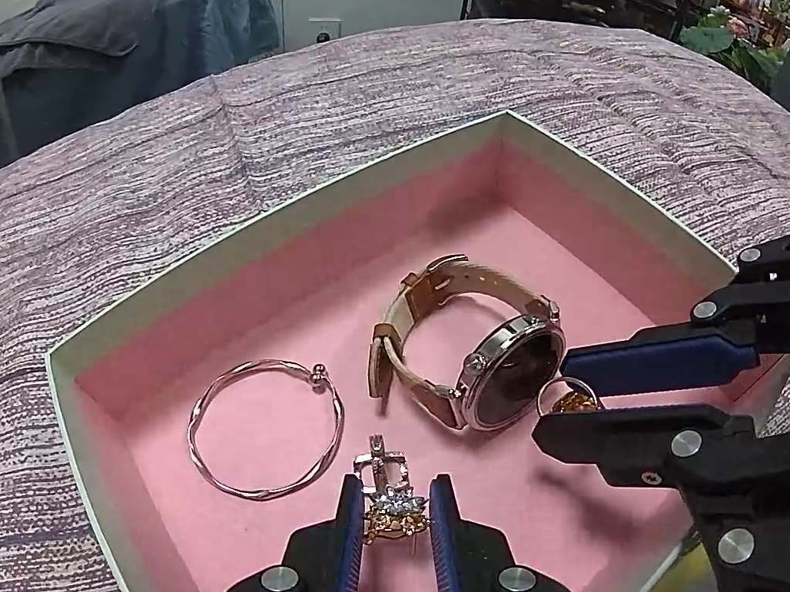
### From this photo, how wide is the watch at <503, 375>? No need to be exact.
~6cm.

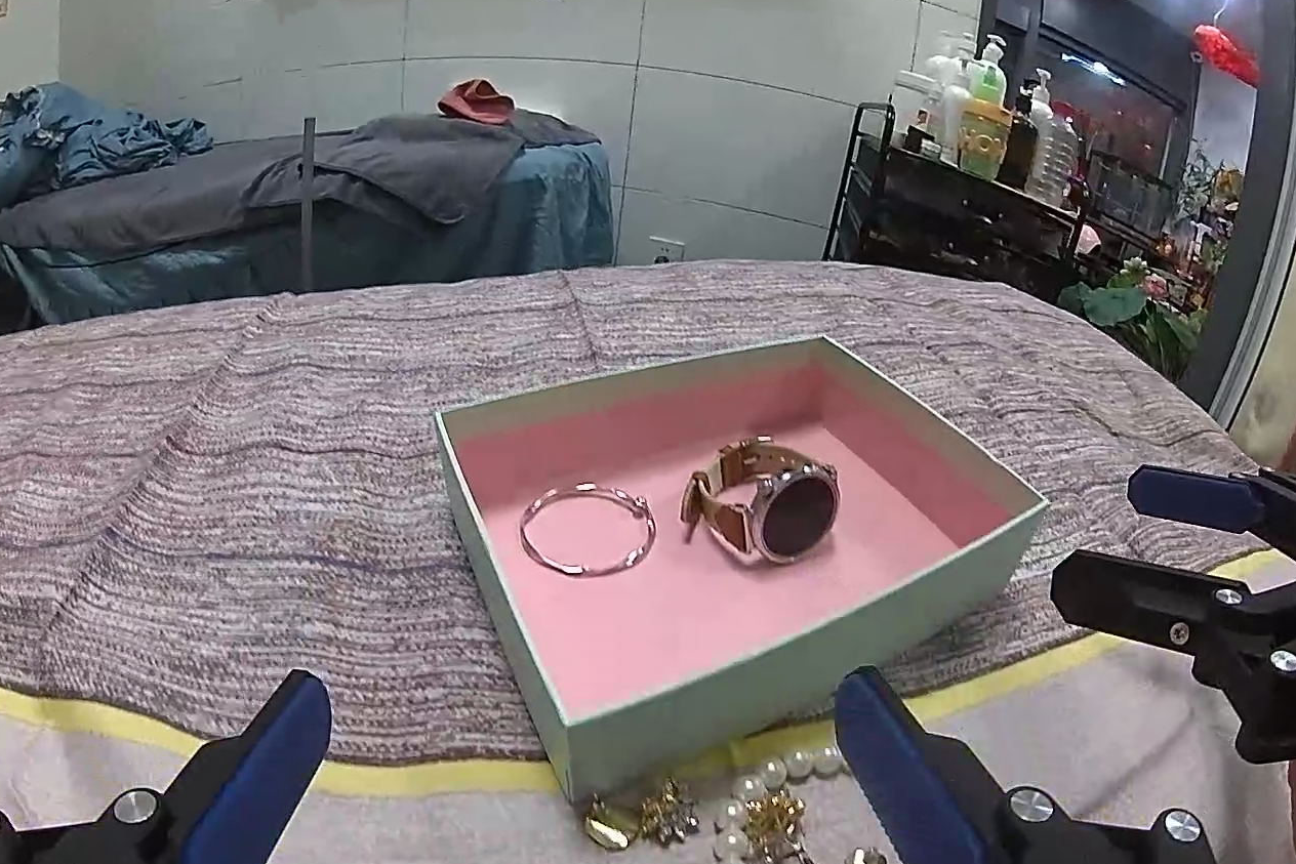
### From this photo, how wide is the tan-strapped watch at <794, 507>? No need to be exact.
~6cm.

